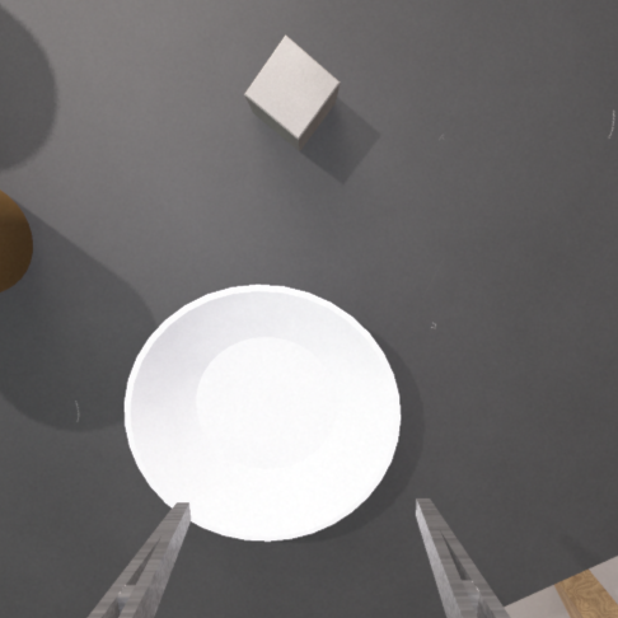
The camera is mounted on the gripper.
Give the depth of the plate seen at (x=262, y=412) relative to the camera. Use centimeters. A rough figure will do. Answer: 25 centimeters.
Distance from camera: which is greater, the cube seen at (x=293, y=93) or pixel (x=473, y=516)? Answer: Pixel (x=473, y=516).
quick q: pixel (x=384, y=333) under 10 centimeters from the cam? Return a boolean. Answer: False
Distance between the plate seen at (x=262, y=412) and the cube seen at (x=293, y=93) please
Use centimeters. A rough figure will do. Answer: 17 centimeters.
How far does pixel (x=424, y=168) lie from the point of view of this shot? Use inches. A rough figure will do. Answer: 9 inches.
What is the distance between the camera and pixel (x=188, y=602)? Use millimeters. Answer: 277 millimeters.
